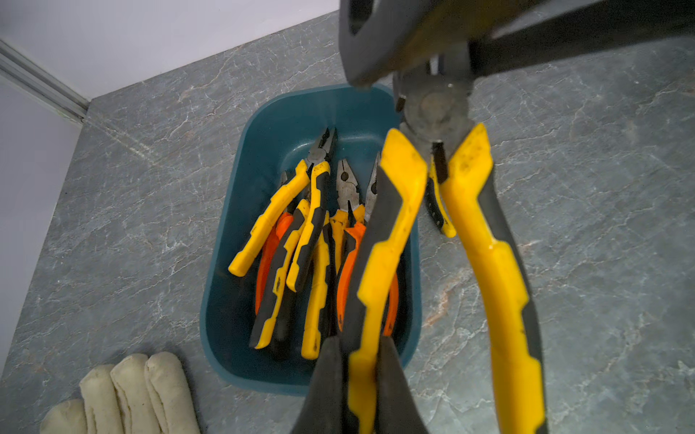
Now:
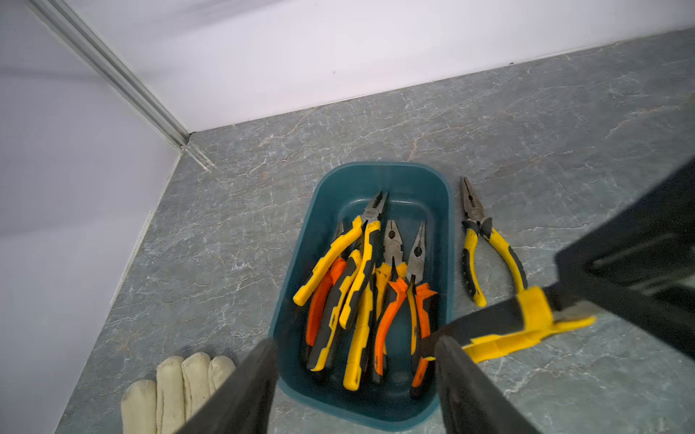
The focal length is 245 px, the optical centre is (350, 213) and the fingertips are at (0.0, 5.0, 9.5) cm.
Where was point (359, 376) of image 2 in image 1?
[318, 342]
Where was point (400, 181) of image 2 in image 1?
[348, 112]
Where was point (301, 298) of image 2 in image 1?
[239, 267]
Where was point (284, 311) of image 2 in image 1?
[220, 286]
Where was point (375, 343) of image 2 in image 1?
[336, 301]
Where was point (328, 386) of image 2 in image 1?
[288, 361]
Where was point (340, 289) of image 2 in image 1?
[286, 247]
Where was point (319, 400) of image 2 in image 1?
[275, 381]
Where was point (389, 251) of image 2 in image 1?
[343, 195]
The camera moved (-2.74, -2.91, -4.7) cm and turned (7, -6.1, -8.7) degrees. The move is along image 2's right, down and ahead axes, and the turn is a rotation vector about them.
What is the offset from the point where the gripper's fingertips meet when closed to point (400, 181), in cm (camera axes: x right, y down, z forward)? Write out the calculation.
Same point in image 1: (348, 112)
Lens distortion: small, but non-square pixels can throw off triangulation
Depth ≈ 32.0 cm
Right of the camera ≈ 6.5 cm
Down from the camera ≈ -4.0 cm
Offset = (right, down, depth) - fingertips = (6.5, -4.0, 32.0) - (0.0, 5.0, 9.5) = (6.5, -9.0, 22.5) cm
Between the fingers? no
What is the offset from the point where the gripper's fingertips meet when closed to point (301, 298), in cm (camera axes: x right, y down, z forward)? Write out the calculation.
Same point in image 1: (239, 267)
Lens distortion: small
Without the rotation = (239, 267) rotated by (-7, 6.1, 8.7) degrees = (257, 281)
Parallax in x = 257 - 301 = -44 px
Pixels from centre = 257 - 350 = -93 px
Depth = (focal length · move right - pixels from centre · move ahead) / parallax = (245 · (-2.74) - (-93) · (-4.7)) / (-44) = (-671.3 - 437.1) / (-44) = -1108.4 / (-44) = 25.2 cm
Right of the camera ≈ -5.0 cm
Down from the camera ≈ 8.2 cm
Offset = (right, down, depth) - fingertips = (-5.0, 8.2, 25.2) - (0.0, 5.0, 9.5) = (-5.0, 3.2, 15.7) cm
Between the fingers? no
